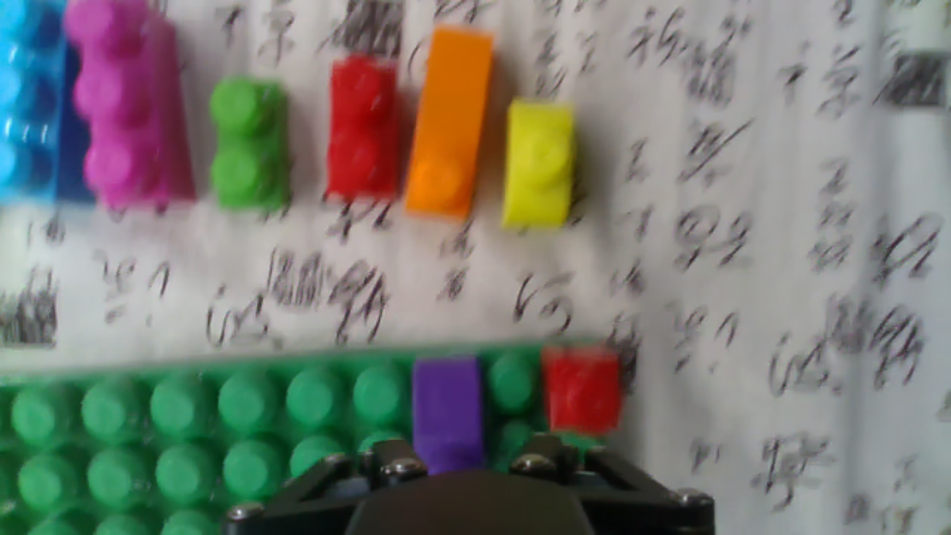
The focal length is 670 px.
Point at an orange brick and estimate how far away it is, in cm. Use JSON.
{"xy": [440, 185], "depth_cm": 30.1}
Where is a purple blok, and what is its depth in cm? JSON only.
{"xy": [448, 378], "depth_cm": 31.1}
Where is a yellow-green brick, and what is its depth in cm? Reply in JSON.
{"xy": [540, 162], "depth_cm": 30.5}
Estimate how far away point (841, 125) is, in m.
0.37
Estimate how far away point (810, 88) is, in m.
0.37
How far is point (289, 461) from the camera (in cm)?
32.4
